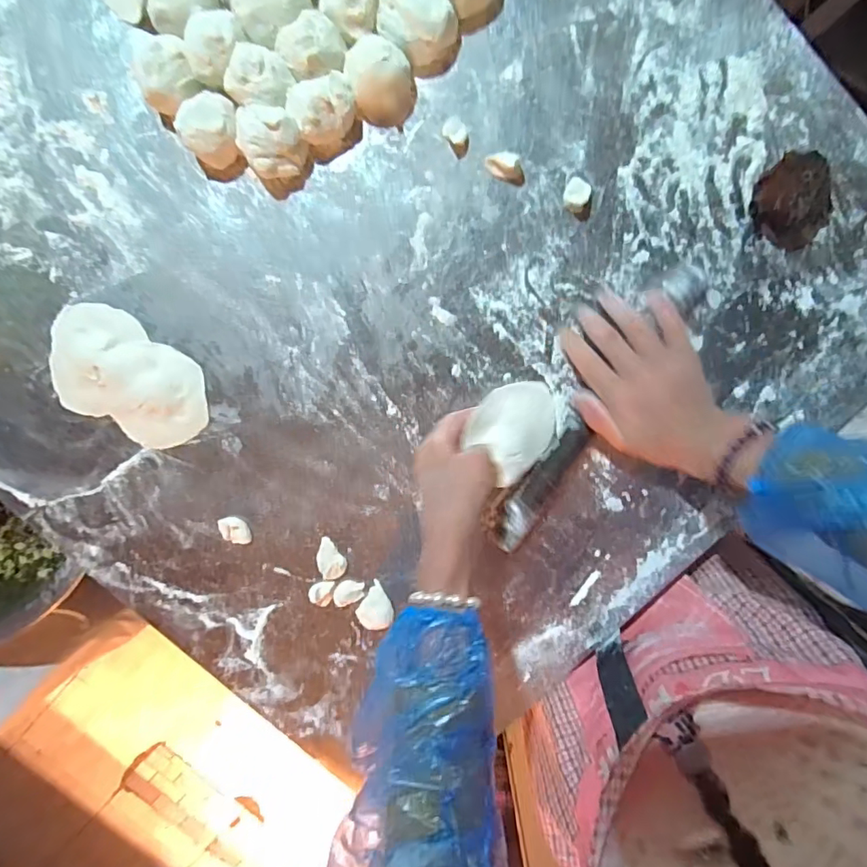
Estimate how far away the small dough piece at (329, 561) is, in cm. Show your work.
Edge pixels: (327, 536), (327, 581)
Physical span ≈ 4.4 cm
Apparent span = 581 − 536 = 45 px
Focal length ≈ 510 px
Distance = focal length × physical span / apparent span = 510 × 4.4 / 45 = 49.9 cm
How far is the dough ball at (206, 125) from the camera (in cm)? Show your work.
Edge pixels: (207, 90), (208, 166)
Physical span ≈ 6.4 cm
Apparent span = √((208 − 207)² + (166 − 90)²) = 76 px
Distance = focal length × physical span / apparent span = 510 × 6.4 / 76 = 42.9 cm
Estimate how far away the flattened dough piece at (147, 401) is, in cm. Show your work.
Edge pixels: (101, 377), (204, 377)
Physical span ≈ 9.7 cm
Apparent span = 204 − 101 = 103 px
Distance = focal length × physical span / apparent span = 510 × 9.7 / 103 = 48.0 cm
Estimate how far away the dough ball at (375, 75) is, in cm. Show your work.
Edge pixels: (364, 35), (398, 128)
Physical span ≈ 8.3 cm
Apparent span = √((398 − 364)² + (128 − 35)²) = 99 px
Distance = focal length × physical span / apparent span = 510 × 8.3 / 99 = 42.8 cm
